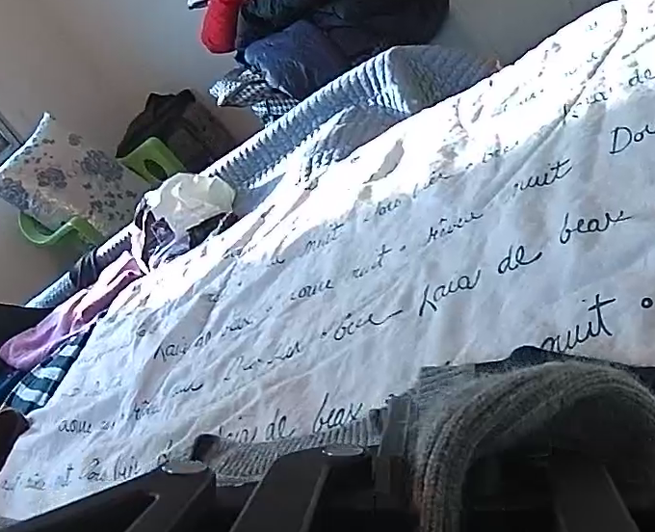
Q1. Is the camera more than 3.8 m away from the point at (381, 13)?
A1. No

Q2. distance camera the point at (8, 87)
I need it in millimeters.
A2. 2666 mm

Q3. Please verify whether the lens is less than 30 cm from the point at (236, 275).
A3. No

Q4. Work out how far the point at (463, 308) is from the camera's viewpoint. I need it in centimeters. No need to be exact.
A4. 33 cm

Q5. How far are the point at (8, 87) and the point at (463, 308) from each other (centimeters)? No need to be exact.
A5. 280 cm

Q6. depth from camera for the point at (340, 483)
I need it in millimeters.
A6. 96 mm

